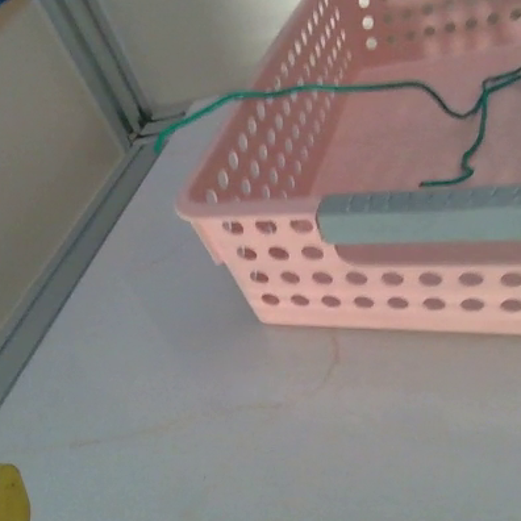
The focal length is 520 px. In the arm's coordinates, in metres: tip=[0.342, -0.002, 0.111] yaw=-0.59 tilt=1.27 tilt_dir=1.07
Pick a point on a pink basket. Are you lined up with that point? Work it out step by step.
Pink basket: at (248, 253)
Going straight down, the gripper lands: below the picture
Error right in the picture ≈ -0.027 m
Error up in the picture ≈ 0.131 m
Picture right, in the arm's axes = (cos(yaw), sin(yaw)) = (cos(-0.59), sin(-0.59)) = (0.831, -0.556)
Picture up, in the arm's axes = (-sin(yaw), cos(yaw)) = (0.556, 0.831)
Move = error right × picture right + error up × picture up = -0.027 × (0.831, -0.556) + 0.131 × (0.556, 0.831) = (0.050, 0.124) m
Goal = tip + move = (0.342, -0.002) + (0.050, 0.124) = (0.392, 0.122) m
Distance to move = √(0.050² + 0.124²) = 0.134 m
Lined up (within 0.02 m)? 0.134 ≥ 0.02, so no
